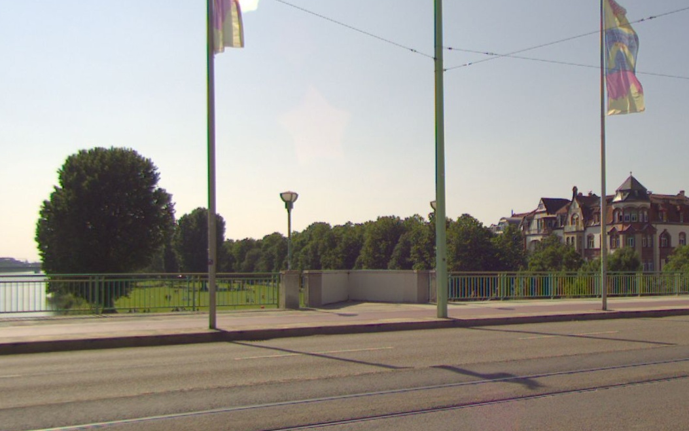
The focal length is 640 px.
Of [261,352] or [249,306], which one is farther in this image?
[249,306]

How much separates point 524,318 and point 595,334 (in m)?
4.55

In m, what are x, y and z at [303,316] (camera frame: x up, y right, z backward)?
(-2.39, -0.98, -16.14)

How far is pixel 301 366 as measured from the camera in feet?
30.1

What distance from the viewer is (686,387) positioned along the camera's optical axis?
662 cm

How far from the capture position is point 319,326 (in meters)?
15.1

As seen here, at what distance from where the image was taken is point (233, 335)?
14.2 meters

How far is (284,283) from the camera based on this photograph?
65.8 feet

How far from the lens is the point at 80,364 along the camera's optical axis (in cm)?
1024

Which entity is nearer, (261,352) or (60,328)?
(261,352)

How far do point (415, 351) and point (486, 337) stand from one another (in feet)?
8.30

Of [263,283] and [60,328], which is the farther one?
[263,283]

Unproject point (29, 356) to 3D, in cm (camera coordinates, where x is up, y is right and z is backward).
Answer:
(-230, -525, -1152)

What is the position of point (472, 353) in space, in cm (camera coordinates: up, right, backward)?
(-215, 208, -1020)

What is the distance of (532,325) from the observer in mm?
14884

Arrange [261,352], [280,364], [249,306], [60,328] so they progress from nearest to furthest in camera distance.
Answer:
[280,364] < [261,352] < [60,328] < [249,306]

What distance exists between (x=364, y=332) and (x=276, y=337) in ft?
6.27

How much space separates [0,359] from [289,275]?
9825mm

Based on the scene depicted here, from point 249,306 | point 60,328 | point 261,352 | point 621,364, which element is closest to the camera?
point 621,364

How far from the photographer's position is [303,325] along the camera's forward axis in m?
14.9

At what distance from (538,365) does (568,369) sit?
403 millimetres

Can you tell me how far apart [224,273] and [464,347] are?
10343 mm

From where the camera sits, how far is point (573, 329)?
45.4 feet
